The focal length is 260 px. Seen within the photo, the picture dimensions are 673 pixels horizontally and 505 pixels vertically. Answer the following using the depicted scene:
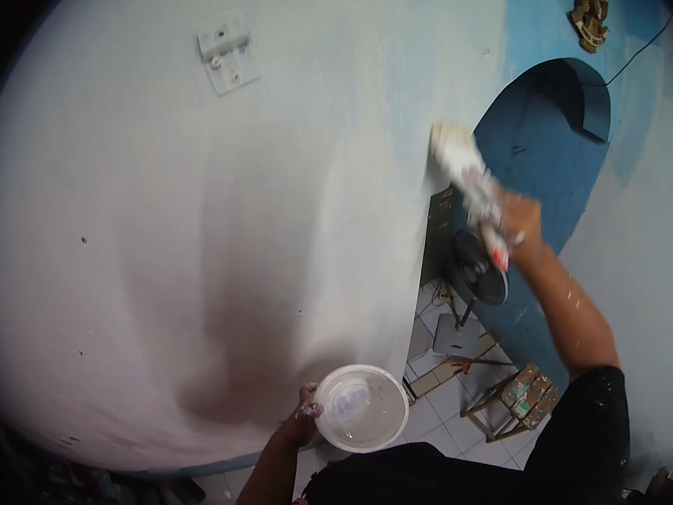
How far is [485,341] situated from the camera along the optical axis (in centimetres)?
174.3

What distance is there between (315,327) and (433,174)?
308 mm

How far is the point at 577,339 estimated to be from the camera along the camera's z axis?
0.671 feet

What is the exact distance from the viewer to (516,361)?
1.576 m

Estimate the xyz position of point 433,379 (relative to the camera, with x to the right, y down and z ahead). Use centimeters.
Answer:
(71.6, 95.1, 167.5)

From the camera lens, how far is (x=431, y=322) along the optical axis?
1978 mm

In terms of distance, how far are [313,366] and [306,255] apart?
0.332 metres

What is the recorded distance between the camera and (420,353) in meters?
1.854

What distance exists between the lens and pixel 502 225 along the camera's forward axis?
0.226 metres

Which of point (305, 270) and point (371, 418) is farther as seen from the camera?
point (371, 418)

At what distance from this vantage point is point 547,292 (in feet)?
0.781

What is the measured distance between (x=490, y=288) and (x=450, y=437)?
3.585ft

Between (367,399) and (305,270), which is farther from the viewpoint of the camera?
(367,399)

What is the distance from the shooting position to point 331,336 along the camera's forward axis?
47.7 centimetres

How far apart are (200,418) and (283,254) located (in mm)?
606

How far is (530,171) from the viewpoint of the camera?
1022mm

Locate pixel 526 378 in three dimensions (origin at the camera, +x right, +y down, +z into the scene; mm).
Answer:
(969, 654, 950)

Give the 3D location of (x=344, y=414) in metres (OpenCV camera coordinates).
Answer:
(0.009, 0.323, 0.446)

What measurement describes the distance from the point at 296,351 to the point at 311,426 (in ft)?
0.504

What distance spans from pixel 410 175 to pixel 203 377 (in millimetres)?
482
